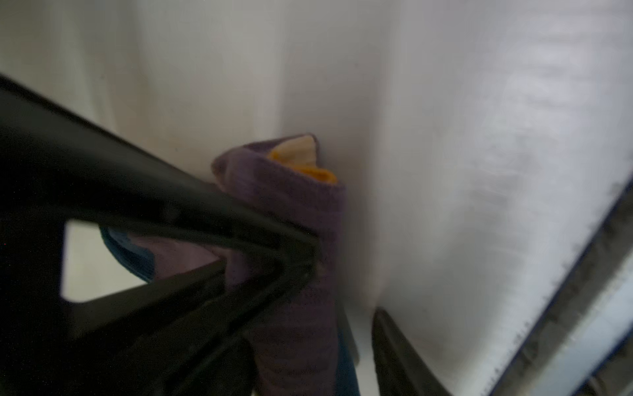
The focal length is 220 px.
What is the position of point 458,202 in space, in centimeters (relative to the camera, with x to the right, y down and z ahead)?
(4.5, 0.1, 7.0)

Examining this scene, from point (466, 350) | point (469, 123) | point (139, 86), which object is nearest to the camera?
point (469, 123)

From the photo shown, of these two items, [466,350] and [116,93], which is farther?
[116,93]

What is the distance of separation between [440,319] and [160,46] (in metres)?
0.161

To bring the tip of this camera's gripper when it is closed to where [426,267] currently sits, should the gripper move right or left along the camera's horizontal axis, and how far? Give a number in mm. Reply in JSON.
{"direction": "right", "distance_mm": 41}

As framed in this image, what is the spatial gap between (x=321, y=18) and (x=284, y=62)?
18 millimetres

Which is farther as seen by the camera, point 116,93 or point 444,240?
point 116,93

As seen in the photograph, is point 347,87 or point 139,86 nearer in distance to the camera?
point 347,87

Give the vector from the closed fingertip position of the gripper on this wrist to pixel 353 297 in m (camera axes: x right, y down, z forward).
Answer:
(0.017, -0.009, 0.005)

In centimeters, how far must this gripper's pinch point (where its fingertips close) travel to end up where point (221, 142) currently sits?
8.7

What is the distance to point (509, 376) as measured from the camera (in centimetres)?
8.1

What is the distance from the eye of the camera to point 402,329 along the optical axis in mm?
93

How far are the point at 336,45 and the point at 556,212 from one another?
0.077 m

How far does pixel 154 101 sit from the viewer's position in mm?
113

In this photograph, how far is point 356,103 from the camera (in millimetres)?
72

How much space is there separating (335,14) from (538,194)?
0.076 meters

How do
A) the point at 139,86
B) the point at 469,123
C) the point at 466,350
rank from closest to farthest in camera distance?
the point at 469,123
the point at 466,350
the point at 139,86

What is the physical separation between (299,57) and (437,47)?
0.138 ft

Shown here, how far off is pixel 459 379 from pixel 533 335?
3.4 cm

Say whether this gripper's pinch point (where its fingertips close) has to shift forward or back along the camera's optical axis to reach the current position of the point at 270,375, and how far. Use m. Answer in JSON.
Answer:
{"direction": "back", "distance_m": 0.018}

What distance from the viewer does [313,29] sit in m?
0.071

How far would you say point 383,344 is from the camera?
0.079m

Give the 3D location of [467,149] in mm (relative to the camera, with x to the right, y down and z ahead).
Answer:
(44, -13, 64)

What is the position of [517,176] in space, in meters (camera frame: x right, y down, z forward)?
(0.056, -0.006, 0.061)

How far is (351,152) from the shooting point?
0.079 m

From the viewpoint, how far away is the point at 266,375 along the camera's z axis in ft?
0.249

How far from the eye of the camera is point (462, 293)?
0.078 metres
